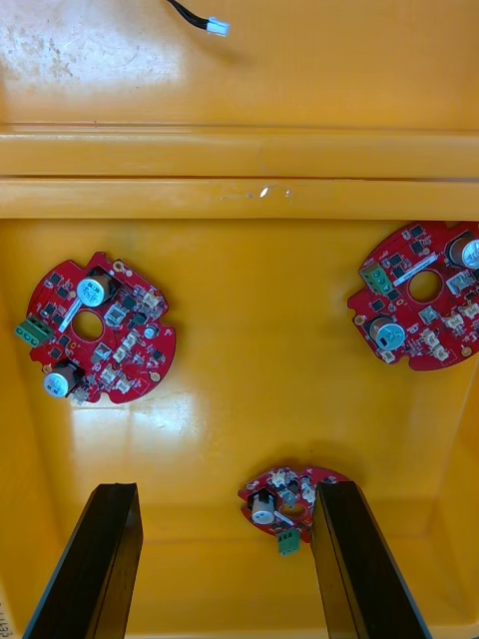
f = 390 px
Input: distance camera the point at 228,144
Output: 5.7 in
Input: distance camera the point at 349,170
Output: 5.9 in
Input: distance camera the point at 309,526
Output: 12.0 in
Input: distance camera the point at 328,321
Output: 9.6 in
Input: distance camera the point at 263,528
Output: 12.3 in
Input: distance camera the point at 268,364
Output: 10.0 in
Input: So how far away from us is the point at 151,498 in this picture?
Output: 11.8 in
